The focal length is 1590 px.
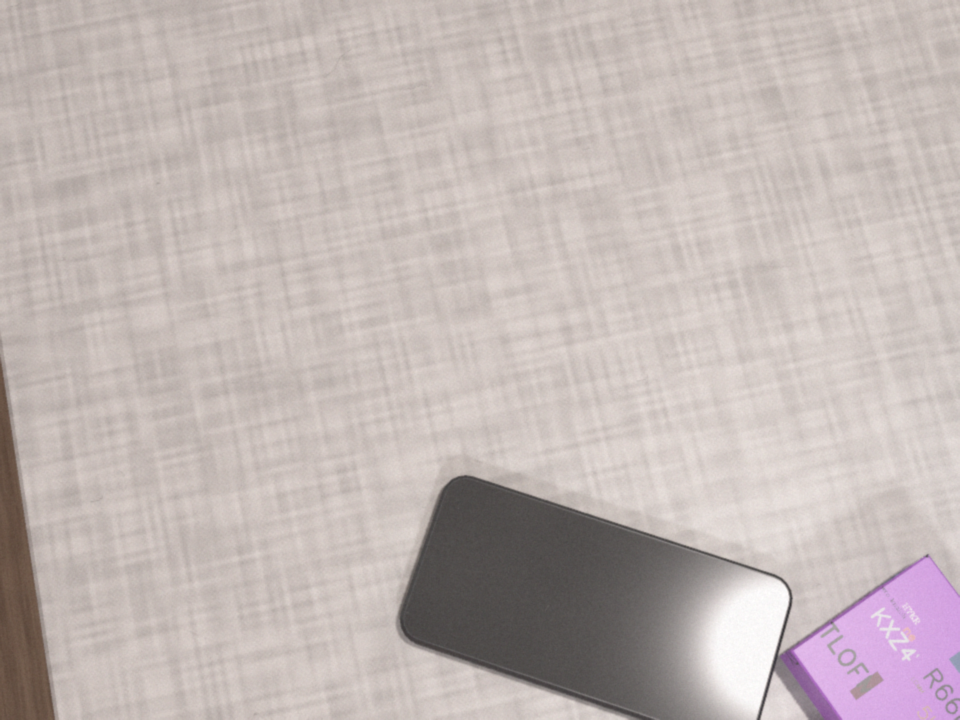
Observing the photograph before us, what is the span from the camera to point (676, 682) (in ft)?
2.08

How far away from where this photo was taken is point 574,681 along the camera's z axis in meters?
0.64

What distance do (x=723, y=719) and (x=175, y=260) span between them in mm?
301

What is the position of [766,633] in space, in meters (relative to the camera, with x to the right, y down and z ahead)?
(0.115, 0.110, 0.641)

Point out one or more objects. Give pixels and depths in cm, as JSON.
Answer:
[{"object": "phone", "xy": [594, 607], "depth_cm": 64.4}]

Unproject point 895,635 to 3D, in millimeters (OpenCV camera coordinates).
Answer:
(162, 108, 623)

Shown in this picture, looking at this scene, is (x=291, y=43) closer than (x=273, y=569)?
No

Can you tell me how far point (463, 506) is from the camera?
655 mm

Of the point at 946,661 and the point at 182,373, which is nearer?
the point at 946,661

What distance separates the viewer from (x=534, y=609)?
644mm

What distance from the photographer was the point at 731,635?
64.0 centimetres

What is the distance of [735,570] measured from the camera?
0.65 metres

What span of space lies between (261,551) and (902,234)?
30.8 centimetres

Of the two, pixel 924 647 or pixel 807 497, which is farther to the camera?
pixel 807 497

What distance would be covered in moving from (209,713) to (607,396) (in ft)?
0.69

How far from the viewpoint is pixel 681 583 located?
25.44 inches

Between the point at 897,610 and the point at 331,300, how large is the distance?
26.7 centimetres

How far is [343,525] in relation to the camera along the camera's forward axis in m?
0.66
